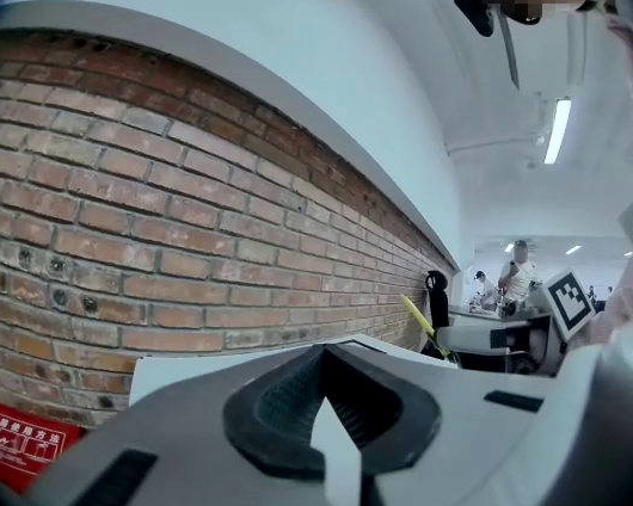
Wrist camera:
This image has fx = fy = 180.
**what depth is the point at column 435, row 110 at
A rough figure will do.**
163 cm

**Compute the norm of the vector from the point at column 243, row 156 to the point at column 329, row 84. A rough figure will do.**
35 cm

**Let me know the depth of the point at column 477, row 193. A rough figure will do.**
254 cm

